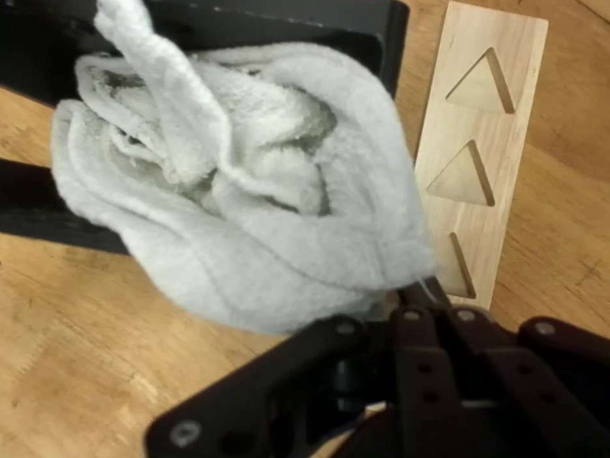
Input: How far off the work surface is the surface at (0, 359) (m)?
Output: 0.000 m
